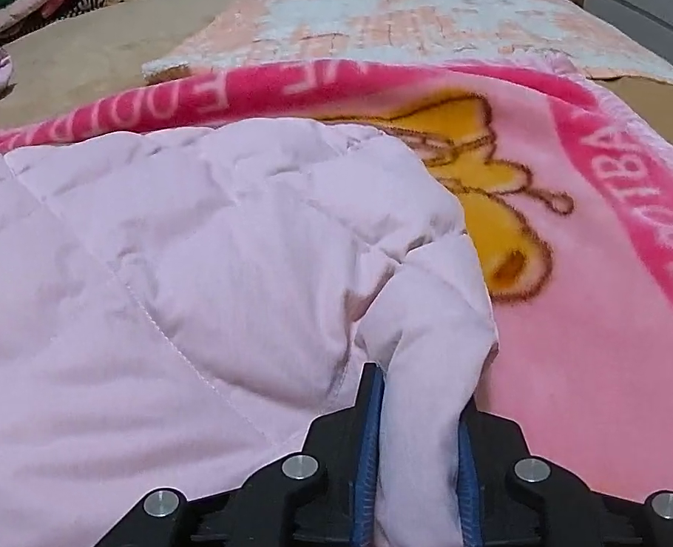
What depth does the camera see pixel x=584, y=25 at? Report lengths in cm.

61.0 centimetres

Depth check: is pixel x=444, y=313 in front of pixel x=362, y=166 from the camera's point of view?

Yes

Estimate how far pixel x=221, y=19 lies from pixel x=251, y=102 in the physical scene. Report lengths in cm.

52.3 centimetres

